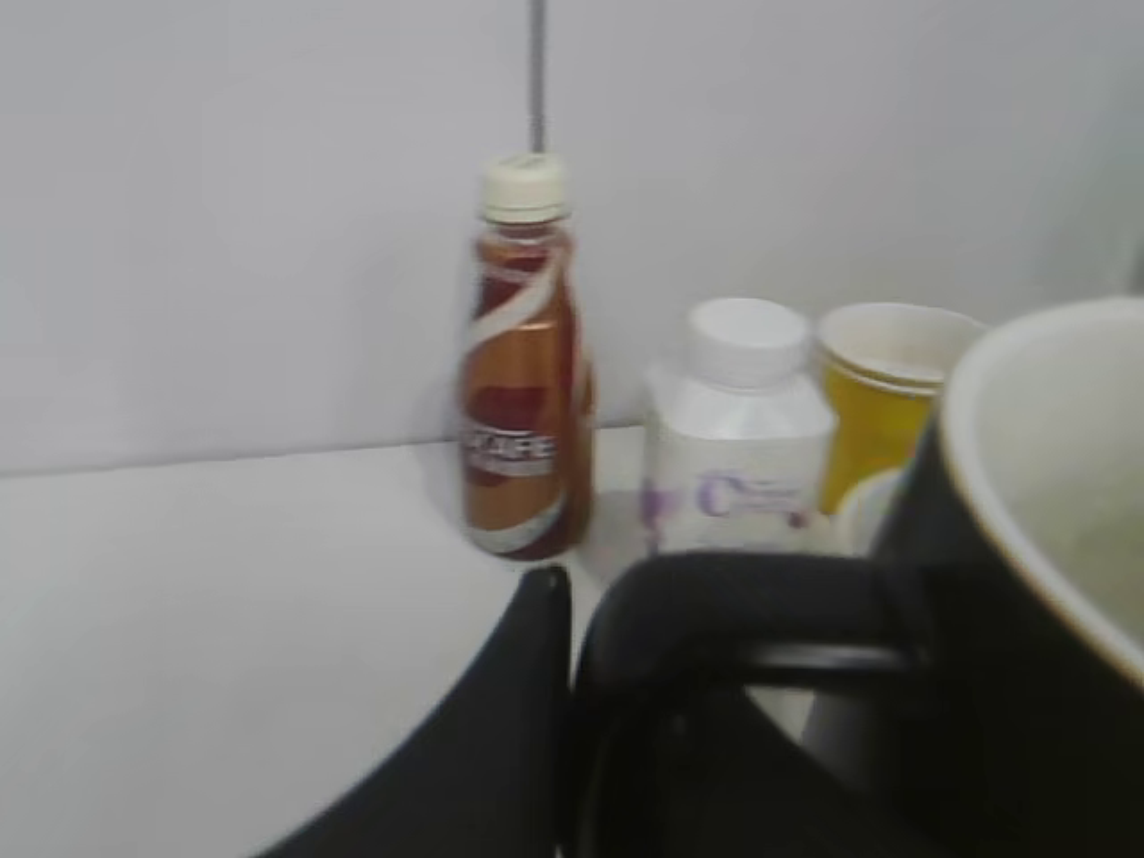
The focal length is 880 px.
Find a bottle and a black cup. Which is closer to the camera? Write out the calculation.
Bottle: at (526, 374), depth ≈ 32.9 cm
Black cup: at (991, 617), depth ≈ 7.2 cm
Comparison: 7.2 < 32.9
Closer to the camera: black cup
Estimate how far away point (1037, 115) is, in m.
0.410
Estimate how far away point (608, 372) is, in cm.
44.9
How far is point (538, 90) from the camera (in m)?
0.367
